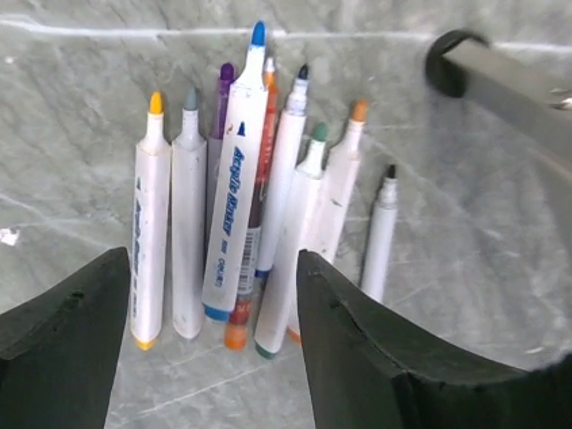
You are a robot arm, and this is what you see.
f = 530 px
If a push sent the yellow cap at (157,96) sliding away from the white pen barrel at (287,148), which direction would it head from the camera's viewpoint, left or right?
Left.
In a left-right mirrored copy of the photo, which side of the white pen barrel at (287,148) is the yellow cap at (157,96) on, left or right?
Right.
